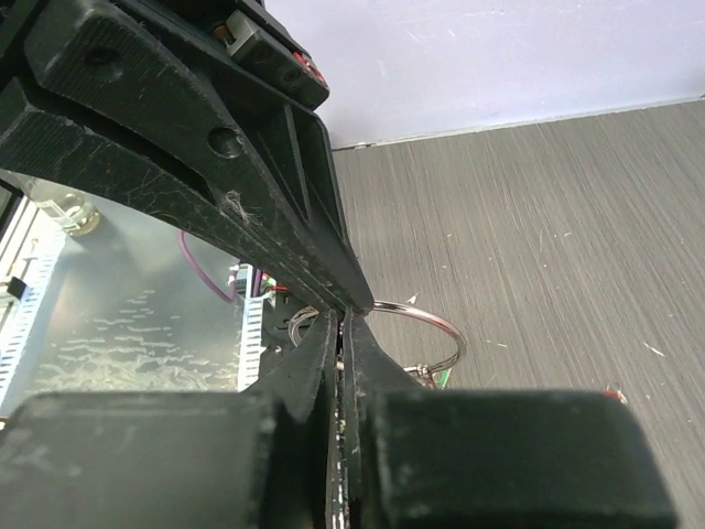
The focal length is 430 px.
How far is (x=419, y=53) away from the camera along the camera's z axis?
2.312 feet

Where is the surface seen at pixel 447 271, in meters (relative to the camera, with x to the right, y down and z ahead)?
(0.143, 0.003, 0.610)

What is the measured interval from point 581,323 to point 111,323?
0.650 metres

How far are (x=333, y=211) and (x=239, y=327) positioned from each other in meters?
0.468

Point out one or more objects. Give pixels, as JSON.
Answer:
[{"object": "ring", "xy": [435, 320]}]

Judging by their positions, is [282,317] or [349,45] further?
[349,45]

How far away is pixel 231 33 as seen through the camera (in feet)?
0.425

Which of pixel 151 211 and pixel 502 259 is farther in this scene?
pixel 502 259

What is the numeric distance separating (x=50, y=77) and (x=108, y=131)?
18 millimetres

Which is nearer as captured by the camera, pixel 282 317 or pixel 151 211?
pixel 151 211

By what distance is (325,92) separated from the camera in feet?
0.535

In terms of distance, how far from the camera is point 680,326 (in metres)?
0.522

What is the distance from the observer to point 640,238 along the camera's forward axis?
598mm

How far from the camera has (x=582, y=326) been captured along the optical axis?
539 millimetres

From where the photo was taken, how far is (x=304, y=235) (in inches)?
5.47

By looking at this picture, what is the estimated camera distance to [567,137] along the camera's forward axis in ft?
2.382

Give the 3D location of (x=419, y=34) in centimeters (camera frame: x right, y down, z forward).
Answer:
(11.5, -37.2, 68.1)

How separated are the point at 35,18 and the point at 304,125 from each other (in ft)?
0.294
